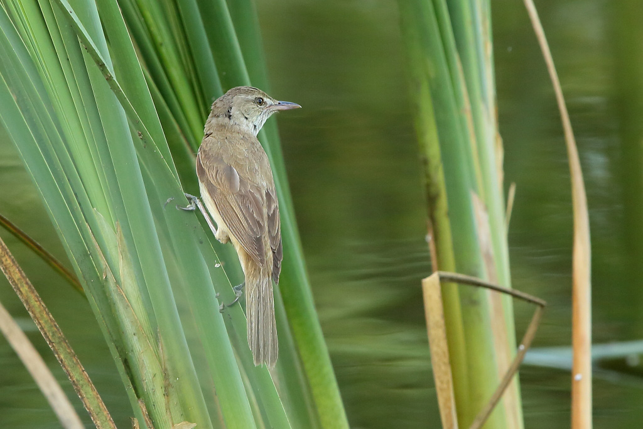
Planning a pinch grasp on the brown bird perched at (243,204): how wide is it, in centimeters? 5.4
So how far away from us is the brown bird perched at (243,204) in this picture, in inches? 18.5
